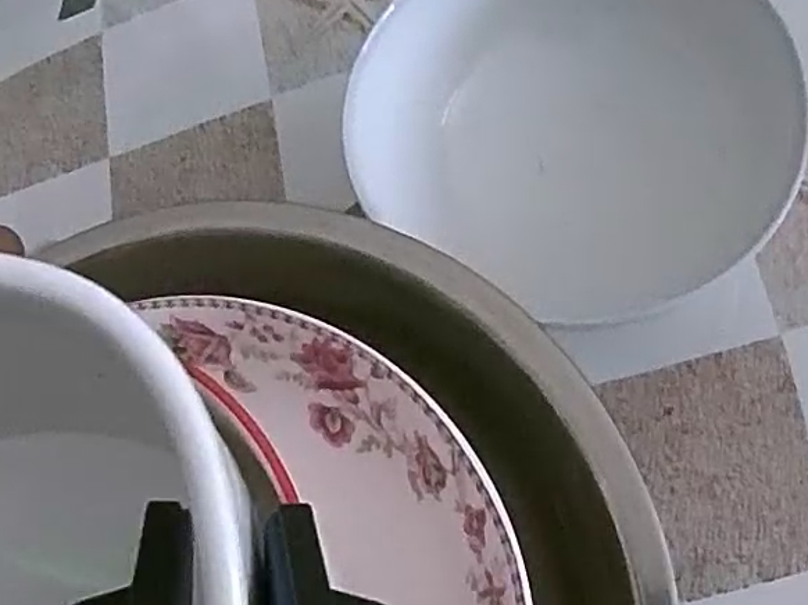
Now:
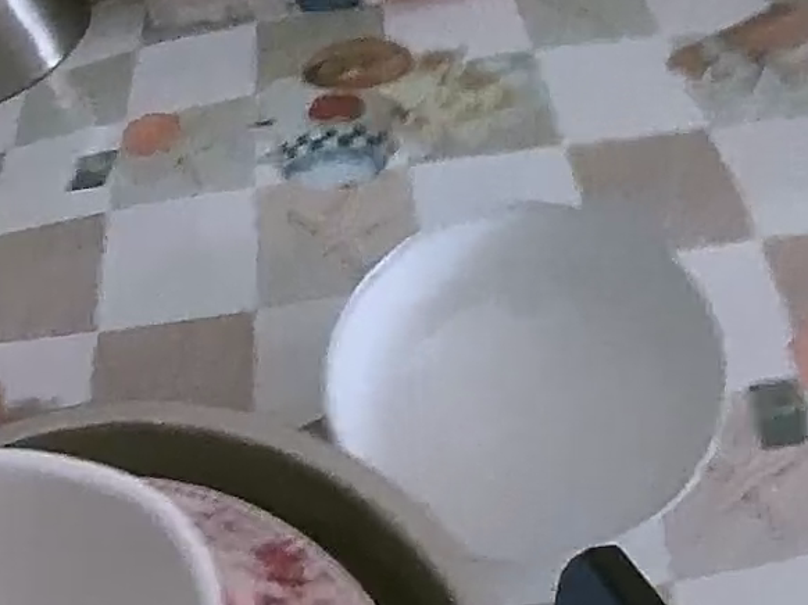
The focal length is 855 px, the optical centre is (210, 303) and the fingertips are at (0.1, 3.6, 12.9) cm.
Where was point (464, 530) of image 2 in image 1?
[532, 297]
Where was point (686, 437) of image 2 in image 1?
[770, 162]
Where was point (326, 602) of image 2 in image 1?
[387, 404]
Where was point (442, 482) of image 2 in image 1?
[497, 245]
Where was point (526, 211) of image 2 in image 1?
out of view
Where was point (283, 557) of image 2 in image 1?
[329, 358]
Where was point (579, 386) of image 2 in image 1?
[639, 117]
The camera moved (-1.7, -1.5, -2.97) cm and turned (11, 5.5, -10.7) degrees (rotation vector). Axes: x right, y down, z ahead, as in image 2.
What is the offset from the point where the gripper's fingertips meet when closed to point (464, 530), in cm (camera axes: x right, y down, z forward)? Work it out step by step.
Same point in image 1: (532, 297)
Lens distortion: large, but it mostly cancels out here
With the camera's turn undone = (532, 297) rotated by (-11, -5.5, 10.7) degrees = (428, 512)
Disparity in x = 428 − 464 = -36 px
Pixels from centre = 428 − 210 = 218 px
Depth = (focal length × move right − pixels from centre × move ahead) ÷ disparity = (855 × (-1.7) − 218 × (-2.97)) ÷ (-36) = (-1453.5 − (-647.46)) ÷ (-36) = -806.04 ÷ (-36) = 22.4 cm
Right of the camera ≈ 7.0 cm
Down from the camera ≈ 6.3 cm
From the fingertips = (right, down, depth) − fingertips = (7.0, 6.3, 22.4) − (0.1, 3.6, 12.9) = (6.9, 2.7, 9.5) cm
Between the fingers? no
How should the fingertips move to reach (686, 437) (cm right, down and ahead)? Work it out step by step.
Same point in image 1: (770, 162)
Lens distortion: too large to triangulate
Estimated depth ≈ 20.7 cm
Right of the camera ≈ 13.1 cm
Down from the camera ≈ 3.7 cm
From the fingertips = (right, down, depth) − fingertips = (13.1, 3.7, 20.7) − (0.1, 3.6, 12.9) = (13.0, 0.1, 7.8) cm
Between the fingers? no
